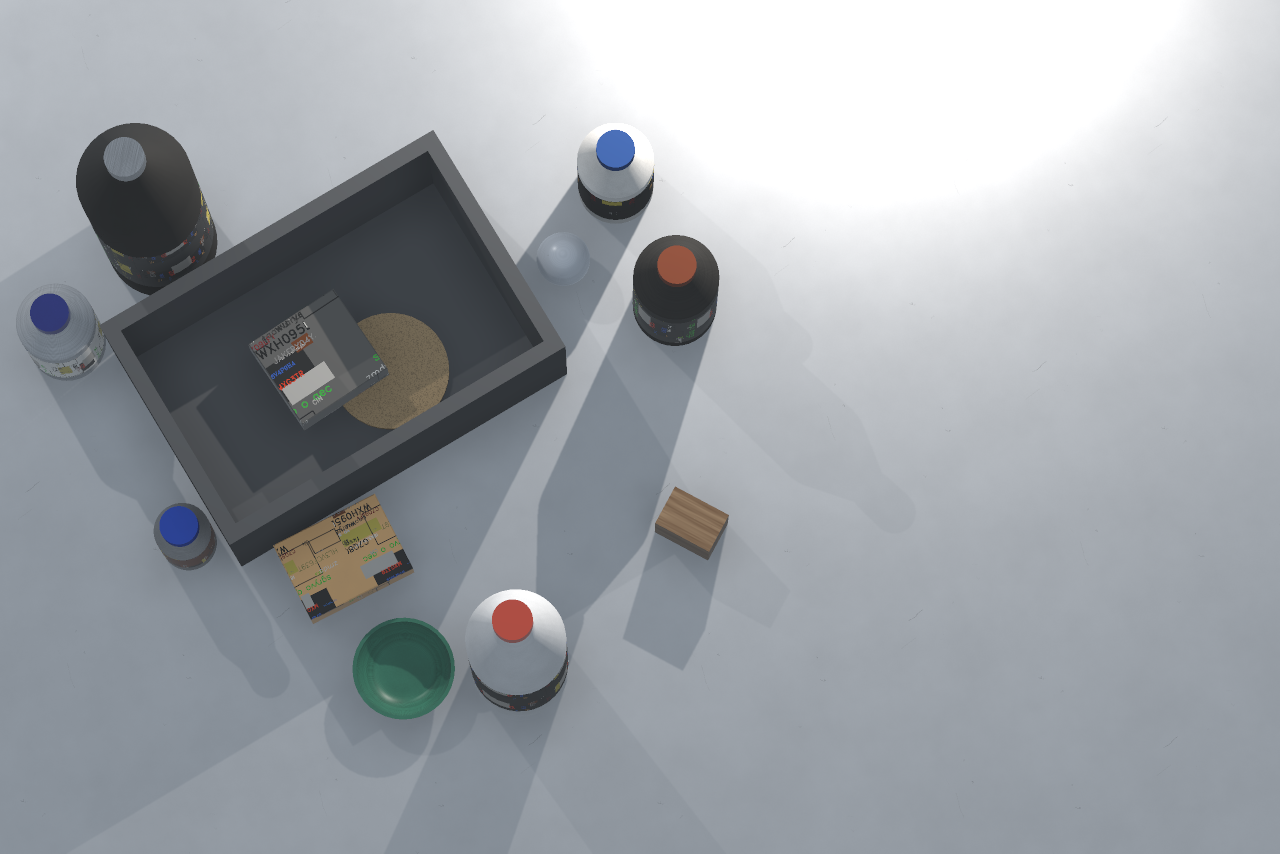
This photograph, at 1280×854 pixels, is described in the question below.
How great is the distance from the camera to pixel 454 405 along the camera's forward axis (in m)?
3.824

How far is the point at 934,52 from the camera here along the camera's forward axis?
3995 millimetres

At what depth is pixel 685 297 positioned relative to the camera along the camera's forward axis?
3.827 metres

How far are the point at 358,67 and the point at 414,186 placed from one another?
11.8 centimetres

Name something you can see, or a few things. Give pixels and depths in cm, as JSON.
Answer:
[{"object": "bottle", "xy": [145, 205], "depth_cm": 370.5}, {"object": "box", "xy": [343, 558], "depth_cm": 389.8}]

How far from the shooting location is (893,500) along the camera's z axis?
393.4 cm

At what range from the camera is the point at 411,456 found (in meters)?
3.897

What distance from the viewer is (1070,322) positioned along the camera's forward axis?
12.988ft

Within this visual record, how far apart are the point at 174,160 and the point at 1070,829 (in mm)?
875

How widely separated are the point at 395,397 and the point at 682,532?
0.258m

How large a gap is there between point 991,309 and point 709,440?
24.9cm

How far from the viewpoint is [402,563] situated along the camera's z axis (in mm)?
3897

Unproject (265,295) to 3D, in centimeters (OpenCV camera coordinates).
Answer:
(-29.8, -10.5, 395.7)

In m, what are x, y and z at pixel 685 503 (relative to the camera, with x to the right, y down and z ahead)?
(0.036, 0.060, 3.884)

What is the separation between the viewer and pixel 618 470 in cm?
393.8
